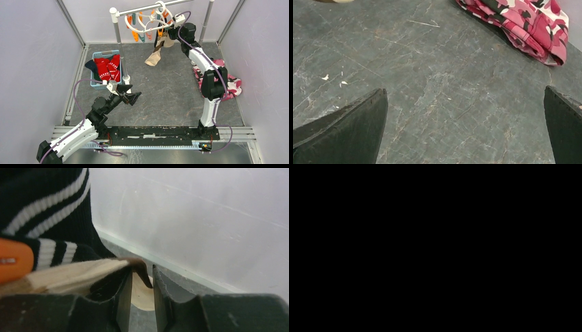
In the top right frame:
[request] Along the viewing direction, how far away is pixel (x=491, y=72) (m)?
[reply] It's 0.520 meters away.
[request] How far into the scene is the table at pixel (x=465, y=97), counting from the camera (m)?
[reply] Somewhere near 0.454 meters.
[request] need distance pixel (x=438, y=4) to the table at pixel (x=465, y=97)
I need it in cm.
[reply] About 26.6 centimeters apart.
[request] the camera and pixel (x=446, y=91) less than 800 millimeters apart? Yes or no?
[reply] yes
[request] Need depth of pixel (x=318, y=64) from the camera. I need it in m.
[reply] Somewhere near 0.407 meters.
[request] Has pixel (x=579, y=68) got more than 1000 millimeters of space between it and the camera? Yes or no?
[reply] no
